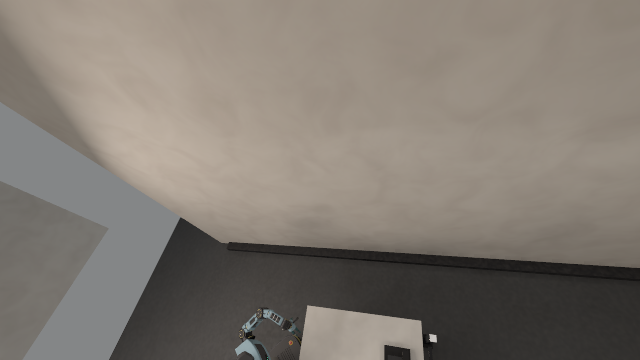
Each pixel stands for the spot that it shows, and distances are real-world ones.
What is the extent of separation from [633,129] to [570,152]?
251 millimetres

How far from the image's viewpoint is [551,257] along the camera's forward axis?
2.73 m

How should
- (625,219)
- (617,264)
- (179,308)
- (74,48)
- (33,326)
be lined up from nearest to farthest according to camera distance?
(74,48) → (625,219) → (617,264) → (179,308) → (33,326)

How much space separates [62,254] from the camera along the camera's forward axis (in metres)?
4.38

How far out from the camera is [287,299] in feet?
11.18

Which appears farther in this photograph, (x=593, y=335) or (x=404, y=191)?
(x=593, y=335)

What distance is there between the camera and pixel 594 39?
96.5 centimetres

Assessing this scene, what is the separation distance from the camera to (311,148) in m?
1.77

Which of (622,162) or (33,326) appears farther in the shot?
(33,326)

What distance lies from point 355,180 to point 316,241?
1681 millimetres

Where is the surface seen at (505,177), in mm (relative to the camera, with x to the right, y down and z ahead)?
(1311, -18, 1723)

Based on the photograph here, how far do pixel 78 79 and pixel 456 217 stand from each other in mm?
3074

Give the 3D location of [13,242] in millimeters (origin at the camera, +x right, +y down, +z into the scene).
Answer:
(-4793, 977, 3813)

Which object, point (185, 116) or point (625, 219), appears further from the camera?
point (625, 219)

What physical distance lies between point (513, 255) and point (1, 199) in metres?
7.16

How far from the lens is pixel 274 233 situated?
341.0 cm

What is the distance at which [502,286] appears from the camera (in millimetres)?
2889

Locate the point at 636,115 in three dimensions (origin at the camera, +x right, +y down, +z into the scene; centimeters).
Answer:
(155.8, -31.8, 120.1)

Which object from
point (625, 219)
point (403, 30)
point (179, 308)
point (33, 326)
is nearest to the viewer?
point (403, 30)

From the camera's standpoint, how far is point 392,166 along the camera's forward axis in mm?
1805

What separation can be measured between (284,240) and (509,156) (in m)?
2.88

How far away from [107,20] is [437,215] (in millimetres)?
2674

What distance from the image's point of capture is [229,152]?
196.0 centimetres
